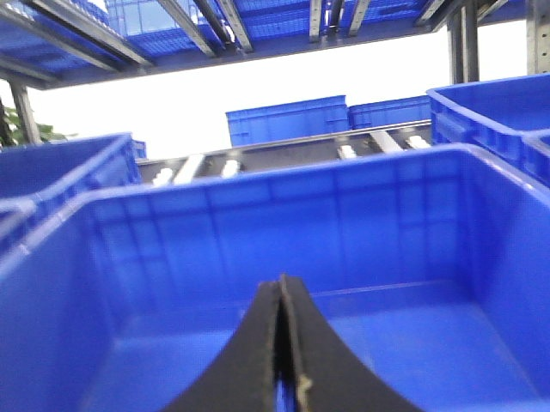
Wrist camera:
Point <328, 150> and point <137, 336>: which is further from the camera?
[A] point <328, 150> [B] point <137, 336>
A
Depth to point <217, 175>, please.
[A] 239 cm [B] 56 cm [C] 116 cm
C
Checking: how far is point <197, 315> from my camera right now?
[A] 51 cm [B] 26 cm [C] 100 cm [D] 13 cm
A
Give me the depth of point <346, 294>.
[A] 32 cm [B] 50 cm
B
